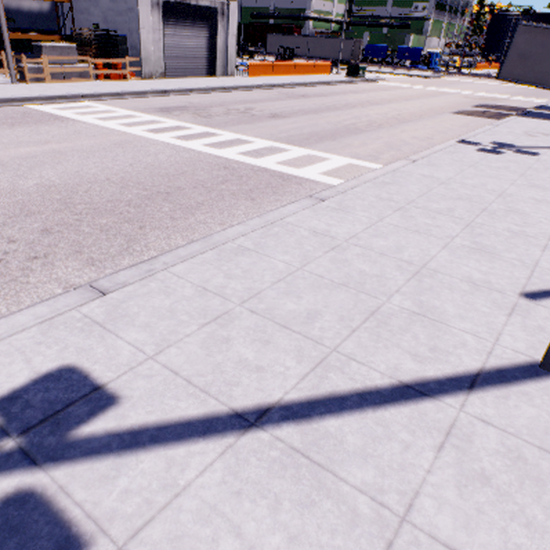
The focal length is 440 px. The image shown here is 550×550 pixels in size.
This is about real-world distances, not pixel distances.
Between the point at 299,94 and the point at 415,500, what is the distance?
2878 centimetres

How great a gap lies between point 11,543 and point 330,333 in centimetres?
325

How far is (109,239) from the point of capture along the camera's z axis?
7023 mm

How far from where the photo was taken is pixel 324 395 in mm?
3888

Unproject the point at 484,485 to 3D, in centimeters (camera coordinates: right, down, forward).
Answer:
(150, 152, 322)

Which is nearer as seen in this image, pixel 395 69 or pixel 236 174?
pixel 236 174

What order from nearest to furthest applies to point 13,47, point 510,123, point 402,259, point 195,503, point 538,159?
point 195,503
point 402,259
point 538,159
point 510,123
point 13,47

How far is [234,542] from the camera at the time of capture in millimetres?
2664

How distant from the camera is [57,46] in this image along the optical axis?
903 inches

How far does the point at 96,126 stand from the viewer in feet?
49.4

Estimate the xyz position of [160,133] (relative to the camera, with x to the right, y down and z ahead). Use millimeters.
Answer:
(-3861, -4739, 14800)

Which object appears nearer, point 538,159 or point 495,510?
point 495,510

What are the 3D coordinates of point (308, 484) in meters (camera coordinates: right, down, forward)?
(0.23, 1.47, 3.08)

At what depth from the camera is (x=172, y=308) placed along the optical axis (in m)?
4.91

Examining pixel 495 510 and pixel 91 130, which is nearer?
pixel 495 510

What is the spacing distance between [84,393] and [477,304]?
15.0 ft

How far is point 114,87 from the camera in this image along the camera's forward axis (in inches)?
908

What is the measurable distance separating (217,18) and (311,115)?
15.6 m

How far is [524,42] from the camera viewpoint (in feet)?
78.7

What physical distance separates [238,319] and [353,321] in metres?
1.29

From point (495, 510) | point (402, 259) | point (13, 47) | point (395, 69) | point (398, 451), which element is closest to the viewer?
point (495, 510)

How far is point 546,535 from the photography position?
9.59 feet

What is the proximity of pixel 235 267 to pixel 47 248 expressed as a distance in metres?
3.01
